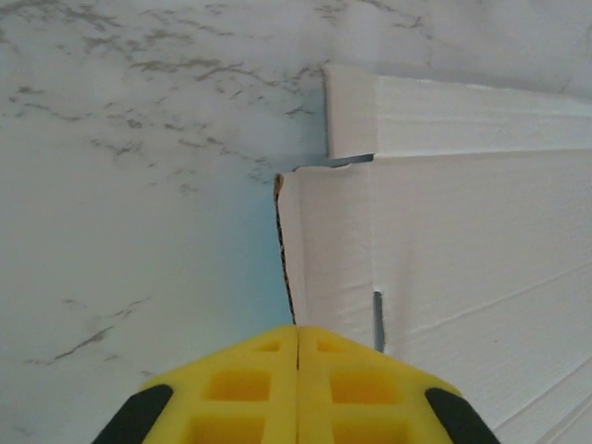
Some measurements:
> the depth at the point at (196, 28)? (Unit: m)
About 0.099 metres from the camera.
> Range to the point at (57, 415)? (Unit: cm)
The point at (57, 415) sits about 8.6 centimetres away.
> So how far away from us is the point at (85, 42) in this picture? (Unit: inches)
The depth is 3.4 inches.
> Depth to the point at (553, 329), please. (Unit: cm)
Approximately 21.5 centimetres.
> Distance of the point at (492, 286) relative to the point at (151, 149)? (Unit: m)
Around 0.158 metres.
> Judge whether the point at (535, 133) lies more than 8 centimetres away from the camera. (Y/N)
Y
